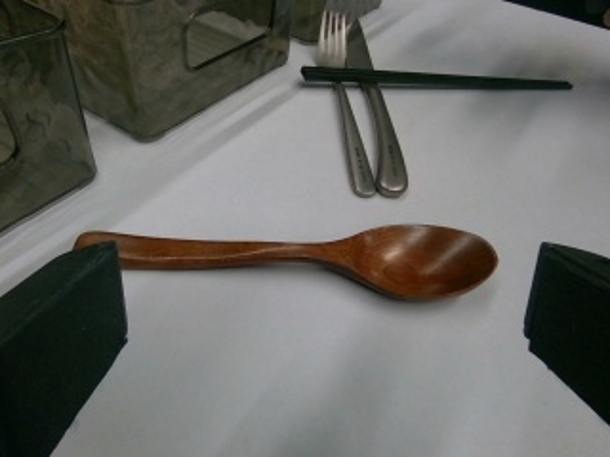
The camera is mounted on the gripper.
(1) how far away is the spoon at (294, 256) from the camera in this shot
In millimeters, please.
Solution: 185
(2) What is the distance between the camera and point (363, 381)? In millimeters, please.
Solution: 160
(3) What's the straight distance from point (363, 381) over to the spoon at (294, 256)? In millimeters, please.
Solution: 59
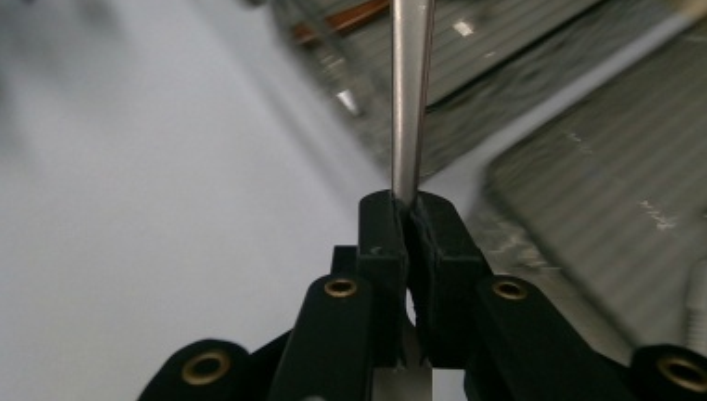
(4) how far away is the metal shaft at (412, 82) from the camera in this shot
In millimeters, please.
Solution: 84
(5) What is the distance between the camera and point (383, 67)? In millimeters, please.
Solution: 262
(6) What's the straight distance from point (427, 234) over to the metal shaft at (412, 82)? In millimeters, please.
Solution: 32
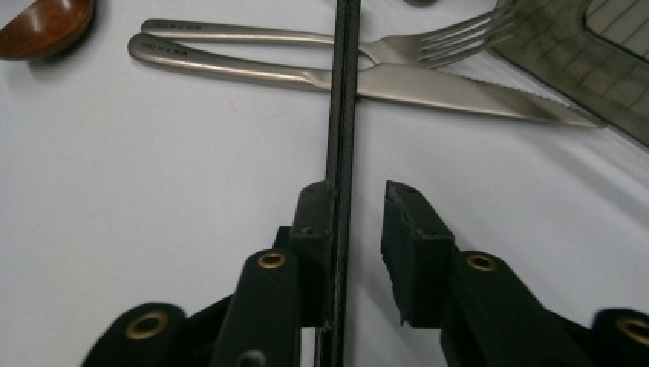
(7) how far away is point (303, 173) from the camera in this shot
In millimeters, please.
Solution: 143
(8) What is the distance between the camera and point (358, 40)? In millimeters, please.
Solution: 172
(9) What's the straight distance from point (303, 173) over to the chopsticks at (342, 115)? In millimeters, please.
Solution: 32
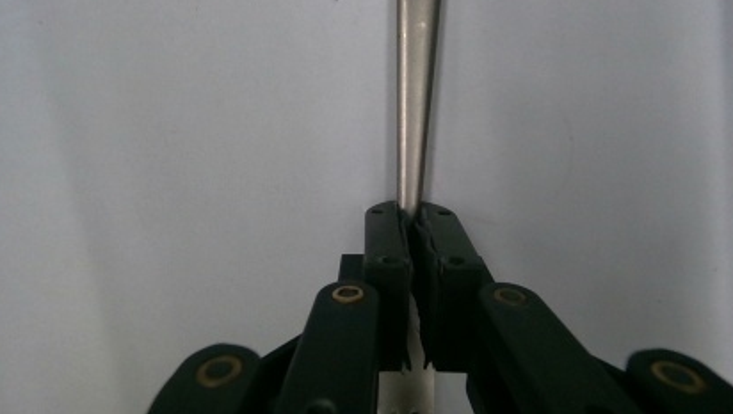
(10) how far away is the handle at (417, 98) from the camera in this shot
In millimeters, please.
Solution: 96
(11) What is the distance between the camera and point (265, 302)? In millimeters, please.
Solution: 110
(12) What's the straight distance from the handle at (417, 98) over to point (458, 240)? In millimeters, please.
Solution: 39
